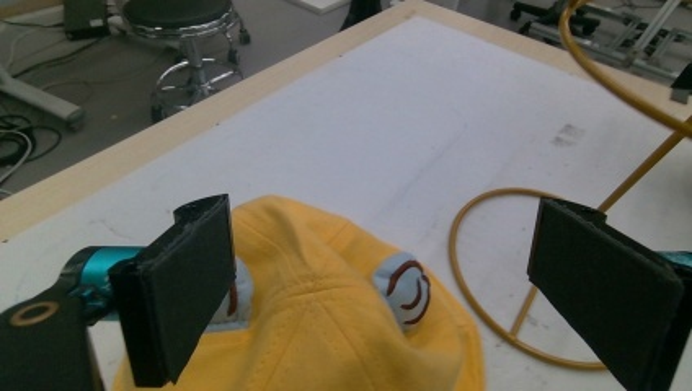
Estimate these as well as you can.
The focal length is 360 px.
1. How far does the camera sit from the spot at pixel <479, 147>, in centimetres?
37.5 cm, roughly.
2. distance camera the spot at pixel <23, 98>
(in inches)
Looks like 51.0 in.
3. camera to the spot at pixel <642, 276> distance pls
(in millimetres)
Close to 63 mm.
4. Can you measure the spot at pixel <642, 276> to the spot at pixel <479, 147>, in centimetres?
Roughly 33.1 cm in a straight line.
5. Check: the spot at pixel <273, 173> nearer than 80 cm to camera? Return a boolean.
true
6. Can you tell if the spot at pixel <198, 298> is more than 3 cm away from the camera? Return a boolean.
true
